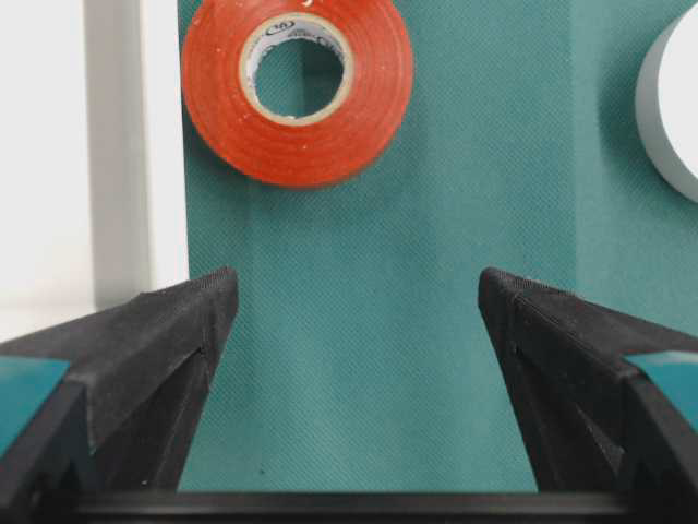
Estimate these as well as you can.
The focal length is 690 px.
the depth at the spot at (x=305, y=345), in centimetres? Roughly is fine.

around 24 cm

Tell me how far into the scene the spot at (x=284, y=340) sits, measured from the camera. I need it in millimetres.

around 238 mm

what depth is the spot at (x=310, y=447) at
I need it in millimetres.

around 237 mm

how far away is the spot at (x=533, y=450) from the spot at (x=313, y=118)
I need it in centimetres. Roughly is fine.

around 13 cm

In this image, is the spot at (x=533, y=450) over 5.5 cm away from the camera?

yes

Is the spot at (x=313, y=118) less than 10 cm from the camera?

no

